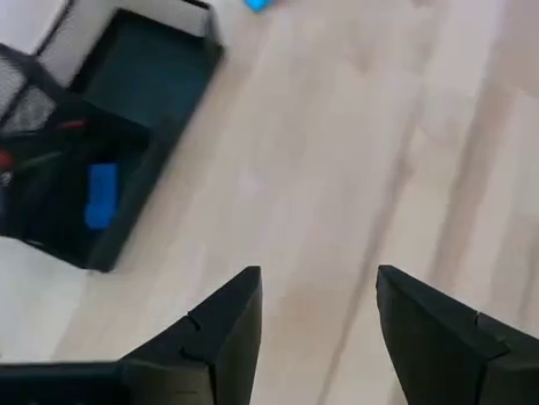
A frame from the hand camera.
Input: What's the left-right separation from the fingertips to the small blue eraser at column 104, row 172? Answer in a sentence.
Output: Centering the tool tip on the small blue eraser at column 104, row 172 calls for a sideways translation of 148 millimetres to the left.
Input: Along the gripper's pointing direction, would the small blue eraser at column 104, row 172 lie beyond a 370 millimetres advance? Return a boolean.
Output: False
